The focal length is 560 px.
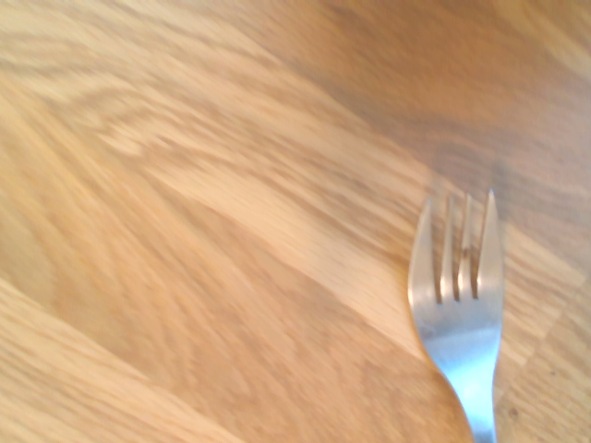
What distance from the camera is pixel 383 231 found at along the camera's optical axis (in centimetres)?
16.5

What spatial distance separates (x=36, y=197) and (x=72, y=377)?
5.4cm

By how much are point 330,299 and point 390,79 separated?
6.7 cm

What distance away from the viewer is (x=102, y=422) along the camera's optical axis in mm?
165

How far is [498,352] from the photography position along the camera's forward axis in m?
0.16

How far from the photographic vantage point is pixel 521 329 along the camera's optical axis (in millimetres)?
165

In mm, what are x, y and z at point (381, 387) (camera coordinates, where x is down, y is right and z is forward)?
(50, 25, 165)

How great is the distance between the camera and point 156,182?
0.16 meters

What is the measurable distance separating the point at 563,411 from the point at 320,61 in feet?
0.41

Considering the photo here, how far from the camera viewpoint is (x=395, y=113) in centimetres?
16.4

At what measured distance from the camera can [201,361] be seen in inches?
6.48

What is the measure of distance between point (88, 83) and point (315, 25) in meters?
0.07

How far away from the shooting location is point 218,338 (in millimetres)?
164

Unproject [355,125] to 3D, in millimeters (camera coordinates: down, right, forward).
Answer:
(-26, 17, 163)

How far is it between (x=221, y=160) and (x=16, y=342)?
0.264ft

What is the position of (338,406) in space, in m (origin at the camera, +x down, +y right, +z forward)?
(0.056, 0.012, 0.166)

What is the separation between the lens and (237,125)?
0.16 metres

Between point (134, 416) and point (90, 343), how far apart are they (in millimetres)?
25
